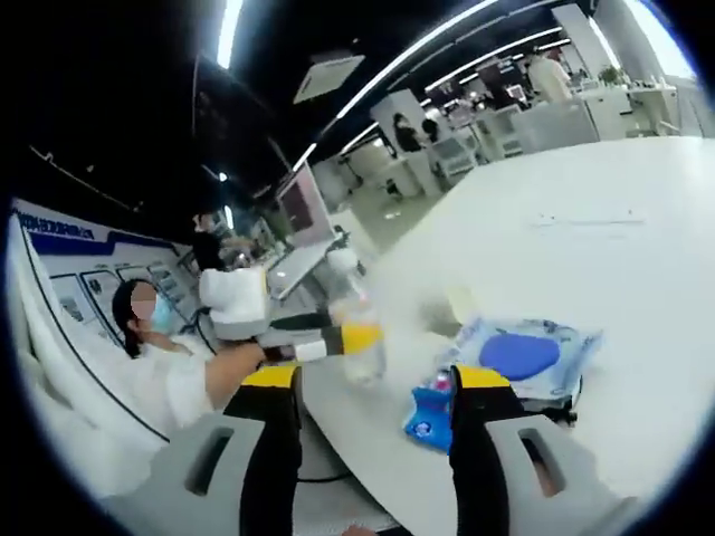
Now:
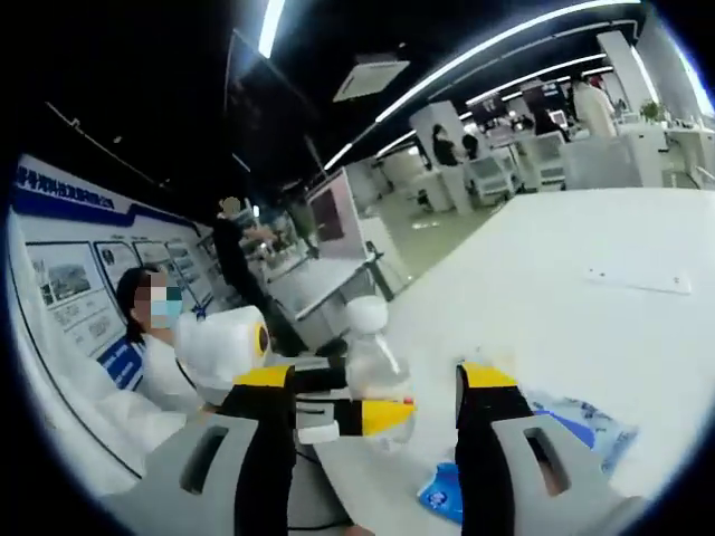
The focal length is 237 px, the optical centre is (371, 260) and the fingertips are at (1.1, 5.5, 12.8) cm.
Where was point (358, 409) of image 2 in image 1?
[339, 333]
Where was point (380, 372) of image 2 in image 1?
[353, 304]
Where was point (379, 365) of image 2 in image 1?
[352, 299]
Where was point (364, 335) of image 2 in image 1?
[338, 274]
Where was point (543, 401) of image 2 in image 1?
[506, 326]
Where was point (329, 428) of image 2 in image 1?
[316, 345]
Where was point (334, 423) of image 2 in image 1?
[321, 341]
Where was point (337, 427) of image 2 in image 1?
[324, 345]
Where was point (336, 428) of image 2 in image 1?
[323, 346]
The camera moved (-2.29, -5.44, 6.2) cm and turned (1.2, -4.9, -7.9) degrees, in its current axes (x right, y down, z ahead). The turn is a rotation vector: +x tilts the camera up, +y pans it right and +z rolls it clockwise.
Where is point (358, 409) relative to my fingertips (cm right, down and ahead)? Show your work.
Match in image 1: (339, 333)
Lens distortion: too large to triangulate
Estimated depth ~ 15.7 cm
Right of the camera ~ -1.0 cm
Down from the camera ~ 11.5 cm
From the fingertips = (right, down, depth) - fingertips = (-1.0, 11.5, 15.7) - (1.1, 5.5, 12.8) = (-2.1, 6.0, 2.9) cm
Would closing now pinch that exact spot? no
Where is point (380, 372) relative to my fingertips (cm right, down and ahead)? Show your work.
Match in image 1: (353, 304)
Lens distortion: too large to triangulate
Estimated depth ~ 17.1 cm
Right of the camera ~ 0.7 cm
Down from the camera ~ 8.8 cm
From the fingertips = (right, down, depth) - fingertips = (0.7, 8.8, 17.1) - (1.1, 5.5, 12.8) = (-0.4, 3.3, 4.3) cm
Would closing now pinch that exact spot? no
